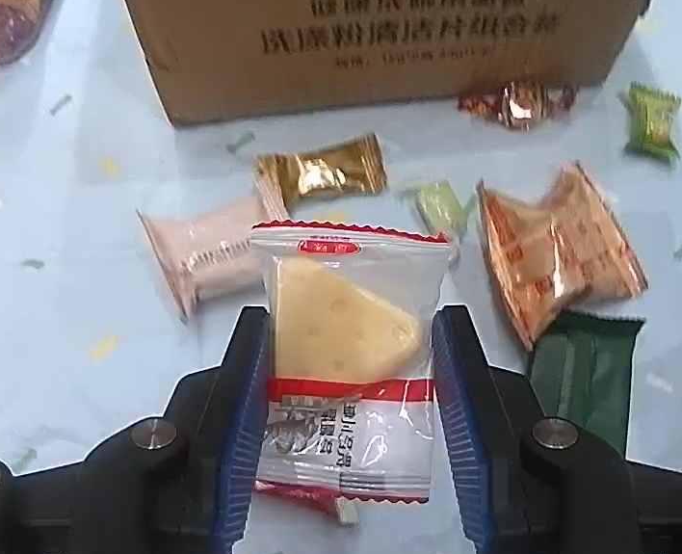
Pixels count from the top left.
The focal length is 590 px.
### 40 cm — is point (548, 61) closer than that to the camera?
Yes

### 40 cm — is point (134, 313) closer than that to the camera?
Yes

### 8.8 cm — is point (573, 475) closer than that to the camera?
Yes

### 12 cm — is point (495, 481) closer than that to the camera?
Yes

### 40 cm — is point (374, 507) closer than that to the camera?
Yes

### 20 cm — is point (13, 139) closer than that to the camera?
No

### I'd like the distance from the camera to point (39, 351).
Roughly 24 cm

